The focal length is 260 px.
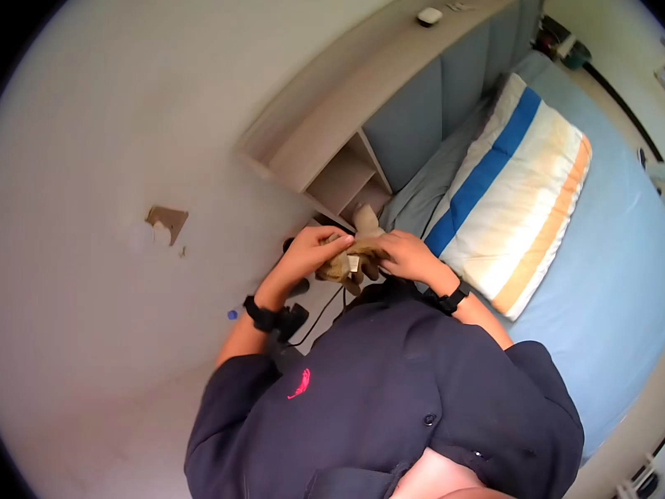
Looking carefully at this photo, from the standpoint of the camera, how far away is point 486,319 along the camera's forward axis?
1.202ft

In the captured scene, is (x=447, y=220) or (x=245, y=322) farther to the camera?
(x=447, y=220)

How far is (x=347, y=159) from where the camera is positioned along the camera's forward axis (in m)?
0.689

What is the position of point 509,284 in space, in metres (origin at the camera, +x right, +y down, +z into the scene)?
(0.561, 0.103, 0.668)

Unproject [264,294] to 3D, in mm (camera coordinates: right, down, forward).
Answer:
(-100, 64, 363)

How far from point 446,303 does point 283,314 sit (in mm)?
276

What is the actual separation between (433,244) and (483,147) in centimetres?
38.8

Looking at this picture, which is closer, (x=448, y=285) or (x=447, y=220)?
(x=448, y=285)

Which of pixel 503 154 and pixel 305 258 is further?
pixel 503 154

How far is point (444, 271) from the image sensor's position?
41.5 centimetres

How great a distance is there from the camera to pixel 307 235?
38.3 centimetres

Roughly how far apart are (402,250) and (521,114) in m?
0.759

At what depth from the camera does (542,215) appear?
637mm

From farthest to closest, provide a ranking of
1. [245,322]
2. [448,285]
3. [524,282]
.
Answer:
[524,282] → [448,285] → [245,322]

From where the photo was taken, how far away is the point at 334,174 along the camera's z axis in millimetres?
709

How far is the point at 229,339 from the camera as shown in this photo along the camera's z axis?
0.377 m

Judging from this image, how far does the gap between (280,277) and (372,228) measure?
1.661ft

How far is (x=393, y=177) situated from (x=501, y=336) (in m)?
0.576

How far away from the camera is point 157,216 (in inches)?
15.03

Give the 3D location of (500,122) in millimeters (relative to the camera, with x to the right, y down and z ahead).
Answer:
(566, -457, 668)

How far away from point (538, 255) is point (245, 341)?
2.879 ft

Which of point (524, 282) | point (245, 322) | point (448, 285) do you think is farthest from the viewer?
point (524, 282)

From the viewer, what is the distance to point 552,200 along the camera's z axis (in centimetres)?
61.8
